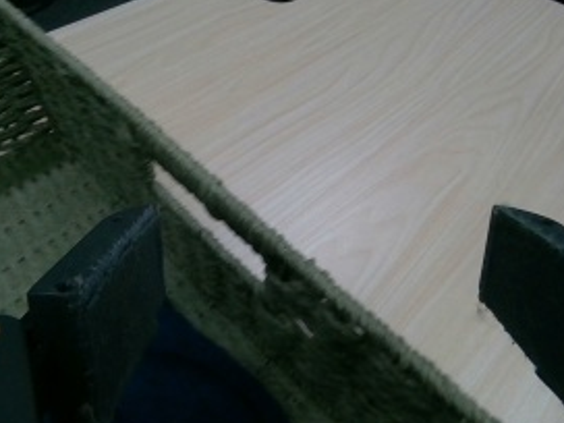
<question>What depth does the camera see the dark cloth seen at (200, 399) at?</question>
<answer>~202 mm</answer>
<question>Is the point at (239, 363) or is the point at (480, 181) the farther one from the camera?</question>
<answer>the point at (480, 181)</answer>
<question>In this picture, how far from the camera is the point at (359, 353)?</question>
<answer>~156 mm</answer>
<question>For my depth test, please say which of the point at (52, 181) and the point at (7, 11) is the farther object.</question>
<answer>the point at (52, 181)</answer>
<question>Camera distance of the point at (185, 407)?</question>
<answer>~199 mm</answer>
